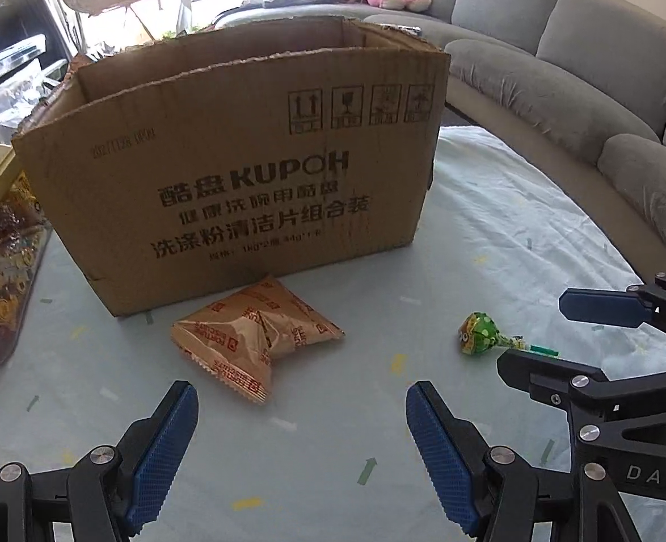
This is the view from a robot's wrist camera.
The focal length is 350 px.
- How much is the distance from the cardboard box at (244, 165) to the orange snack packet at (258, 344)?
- 90 millimeters
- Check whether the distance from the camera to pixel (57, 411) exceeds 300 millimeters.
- no
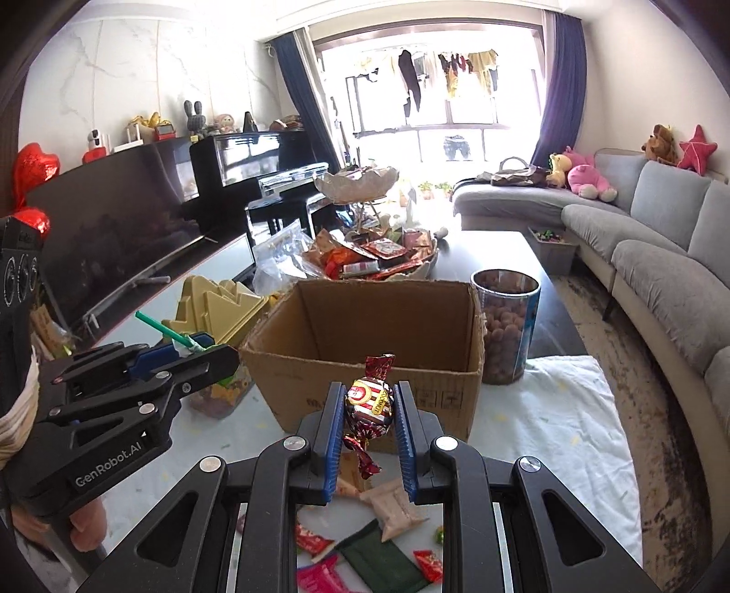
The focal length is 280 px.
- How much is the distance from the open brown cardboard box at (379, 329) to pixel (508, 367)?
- 185 millimeters
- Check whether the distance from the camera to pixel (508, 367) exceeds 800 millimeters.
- no
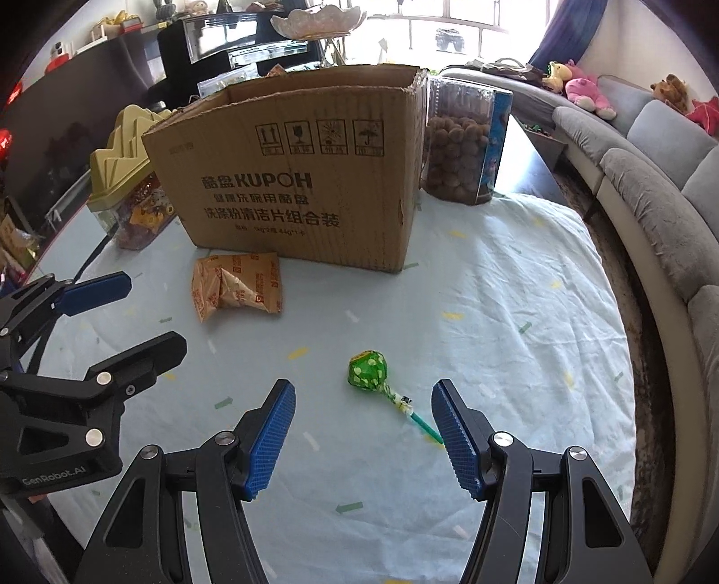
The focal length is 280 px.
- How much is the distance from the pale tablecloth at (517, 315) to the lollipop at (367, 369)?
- 131 millimeters
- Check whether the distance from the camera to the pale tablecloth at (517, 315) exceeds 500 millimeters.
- no
